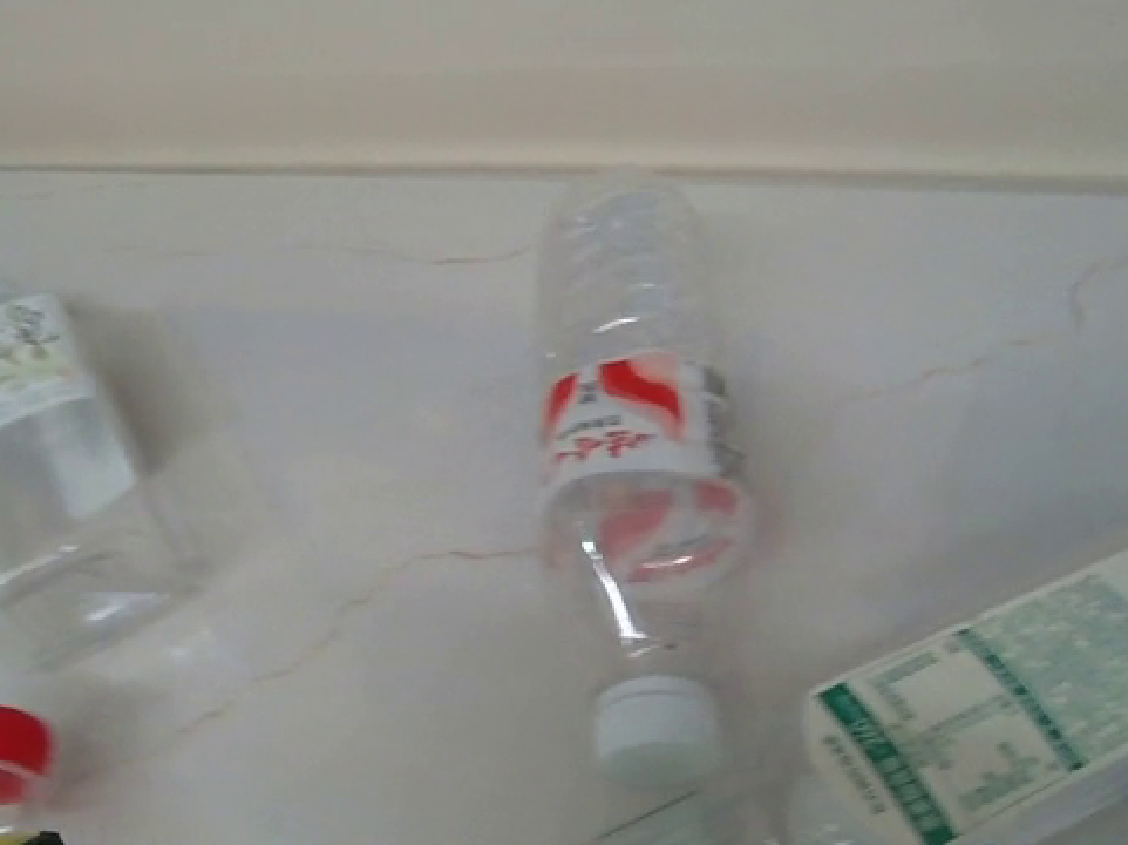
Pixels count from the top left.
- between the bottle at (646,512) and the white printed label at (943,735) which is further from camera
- The bottle.
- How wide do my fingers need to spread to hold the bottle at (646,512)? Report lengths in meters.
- 0.054 m
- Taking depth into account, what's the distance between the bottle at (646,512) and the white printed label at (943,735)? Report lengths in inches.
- It comes to 3.6 in.
